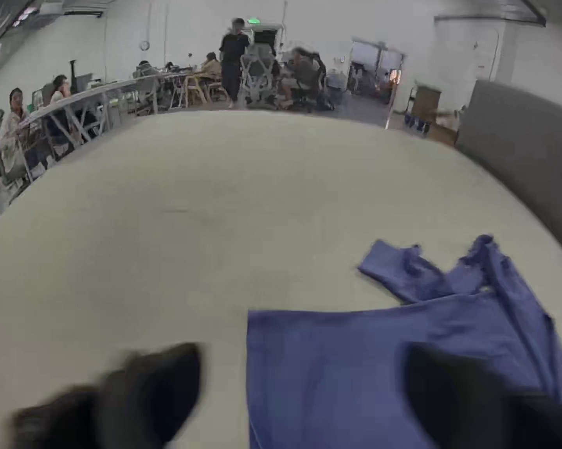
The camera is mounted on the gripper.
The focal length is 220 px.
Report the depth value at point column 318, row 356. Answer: About 18.0cm.
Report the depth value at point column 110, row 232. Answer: About 30.7cm.
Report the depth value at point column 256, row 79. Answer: About 299.1cm.
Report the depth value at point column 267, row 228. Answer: About 32.9cm.
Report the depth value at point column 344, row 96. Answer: About 518.6cm.
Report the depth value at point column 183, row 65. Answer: About 524.7cm.
